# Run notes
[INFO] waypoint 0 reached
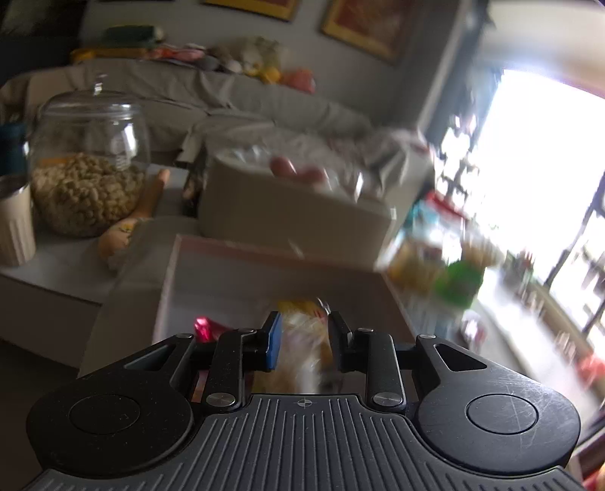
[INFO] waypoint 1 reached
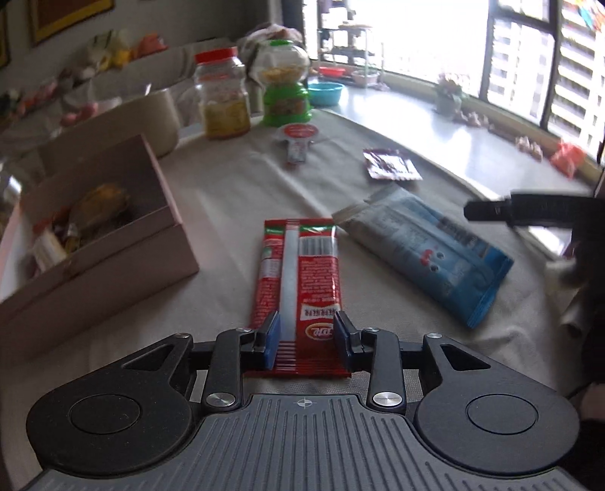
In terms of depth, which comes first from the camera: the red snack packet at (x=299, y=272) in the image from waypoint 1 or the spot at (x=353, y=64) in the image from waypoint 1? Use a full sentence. The red snack packet at (x=299, y=272) in the image from waypoint 1 is closer to the camera.
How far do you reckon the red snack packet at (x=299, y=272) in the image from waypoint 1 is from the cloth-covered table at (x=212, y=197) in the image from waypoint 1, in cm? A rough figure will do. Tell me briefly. Around 16 cm, point to point.
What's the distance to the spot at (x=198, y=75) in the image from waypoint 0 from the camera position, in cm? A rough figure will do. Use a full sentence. The camera is 150 cm from the spot at (x=198, y=75) in the image from waypoint 0.
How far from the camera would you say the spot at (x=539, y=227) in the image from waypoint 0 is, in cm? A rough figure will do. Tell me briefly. Close to 207 cm.
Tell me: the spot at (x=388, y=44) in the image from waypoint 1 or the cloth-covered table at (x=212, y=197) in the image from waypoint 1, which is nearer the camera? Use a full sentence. The nearer one is the cloth-covered table at (x=212, y=197) in the image from waypoint 1.
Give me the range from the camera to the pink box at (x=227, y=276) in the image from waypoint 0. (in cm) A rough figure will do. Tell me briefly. Close to 24 cm.
